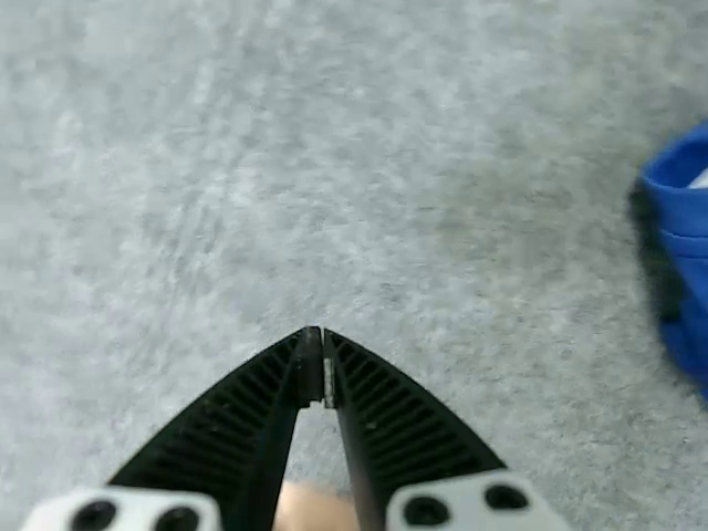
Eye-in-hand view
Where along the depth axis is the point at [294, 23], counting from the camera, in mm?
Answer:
158 mm
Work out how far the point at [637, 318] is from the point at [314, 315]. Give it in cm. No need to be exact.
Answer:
12 cm
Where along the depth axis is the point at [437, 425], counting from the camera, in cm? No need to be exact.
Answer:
10 cm
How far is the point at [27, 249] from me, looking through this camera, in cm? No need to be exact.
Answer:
18 cm
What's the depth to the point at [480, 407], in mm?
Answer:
208 mm
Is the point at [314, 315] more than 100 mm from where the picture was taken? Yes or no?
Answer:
yes
